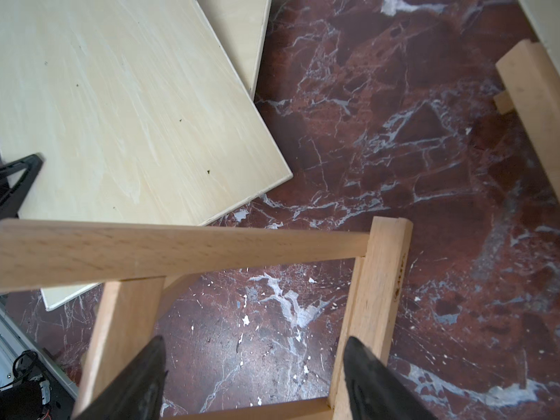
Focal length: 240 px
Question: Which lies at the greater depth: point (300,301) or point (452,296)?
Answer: point (300,301)

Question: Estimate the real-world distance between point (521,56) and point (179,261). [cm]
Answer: 27.8 cm

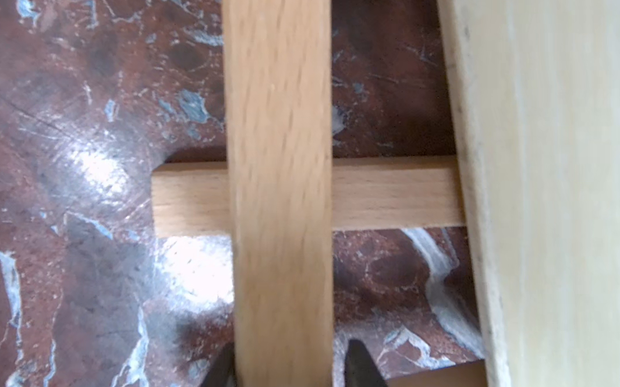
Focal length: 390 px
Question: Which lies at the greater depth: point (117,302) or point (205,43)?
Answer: point (117,302)

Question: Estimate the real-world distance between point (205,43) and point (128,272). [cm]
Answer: 7.7 cm

